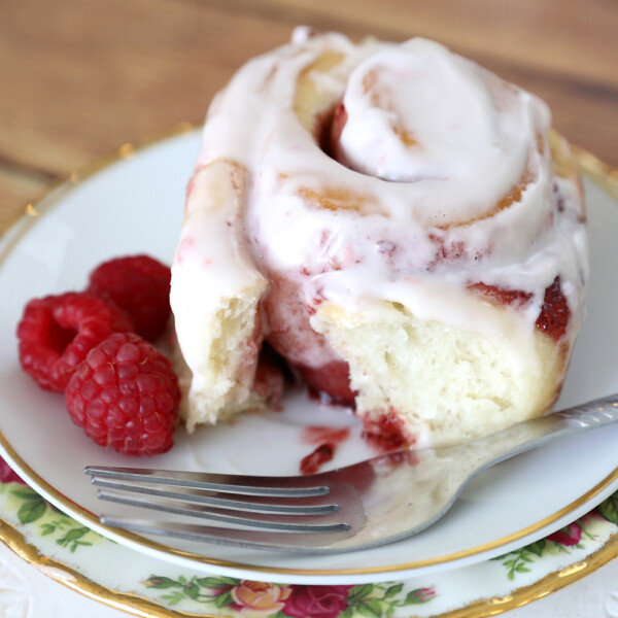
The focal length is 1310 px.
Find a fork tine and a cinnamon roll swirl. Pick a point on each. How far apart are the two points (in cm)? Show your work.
Fork tine: at (229, 536), depth ≈ 23.0 cm
Cinnamon roll swirl: at (381, 242), depth ≈ 24.4 cm
Offset in the image plane ≈ 5.9 cm
Depth offset = 24.4 - 23.0 = 1.4 cm
Distance = sqrt(offset in the image plane^2 + depth offset^2) = sqrt(5.9^2 + 1.4^2) = 6.1 cm
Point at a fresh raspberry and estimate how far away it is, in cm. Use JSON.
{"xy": [126, 396], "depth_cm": 25.1}
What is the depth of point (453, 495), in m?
0.239
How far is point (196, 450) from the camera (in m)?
0.260
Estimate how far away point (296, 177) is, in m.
0.253
